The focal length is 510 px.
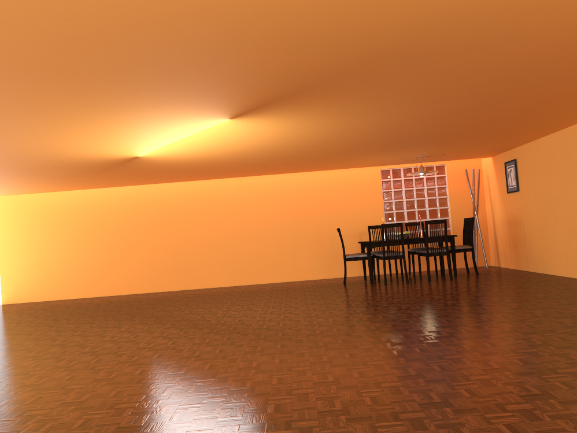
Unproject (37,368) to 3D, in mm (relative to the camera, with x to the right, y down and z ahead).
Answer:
(-1656, 1005, 3390)

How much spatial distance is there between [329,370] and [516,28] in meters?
2.04

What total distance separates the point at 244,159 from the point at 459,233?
4064 millimetres

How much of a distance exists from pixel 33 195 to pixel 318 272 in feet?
15.9

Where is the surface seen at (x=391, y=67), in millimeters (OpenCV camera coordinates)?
(624, -907, 3118)

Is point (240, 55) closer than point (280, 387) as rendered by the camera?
No

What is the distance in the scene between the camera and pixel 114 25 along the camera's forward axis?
224cm

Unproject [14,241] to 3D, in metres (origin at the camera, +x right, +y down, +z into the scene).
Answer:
(-4.48, 0.41, 8.39)

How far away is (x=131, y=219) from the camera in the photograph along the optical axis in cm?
839

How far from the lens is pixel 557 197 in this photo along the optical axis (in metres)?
6.12

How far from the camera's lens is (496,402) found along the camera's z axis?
82.0 inches

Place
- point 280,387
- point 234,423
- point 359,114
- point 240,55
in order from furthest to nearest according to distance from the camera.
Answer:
point 359,114 > point 240,55 > point 280,387 > point 234,423

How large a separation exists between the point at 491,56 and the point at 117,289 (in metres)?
6.97

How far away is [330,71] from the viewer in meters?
3.10

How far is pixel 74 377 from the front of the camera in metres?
3.06

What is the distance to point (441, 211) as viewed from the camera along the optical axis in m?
8.38

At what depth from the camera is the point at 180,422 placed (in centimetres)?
214

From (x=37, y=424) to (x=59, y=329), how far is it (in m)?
3.06

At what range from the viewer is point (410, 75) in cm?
332

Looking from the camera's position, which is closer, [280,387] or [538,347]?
[280,387]

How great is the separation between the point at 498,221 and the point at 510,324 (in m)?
4.68

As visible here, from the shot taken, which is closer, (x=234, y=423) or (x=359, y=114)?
(x=234, y=423)

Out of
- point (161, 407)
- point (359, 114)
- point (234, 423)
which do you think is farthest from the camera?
point (359, 114)
